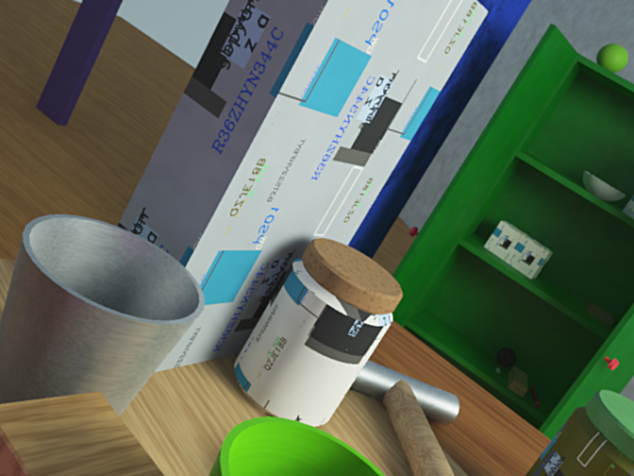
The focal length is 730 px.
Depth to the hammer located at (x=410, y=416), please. 53.7cm
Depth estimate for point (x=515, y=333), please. 222.0cm
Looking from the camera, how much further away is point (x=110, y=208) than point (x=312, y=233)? 202.1cm
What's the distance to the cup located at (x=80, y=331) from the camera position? 31.6cm
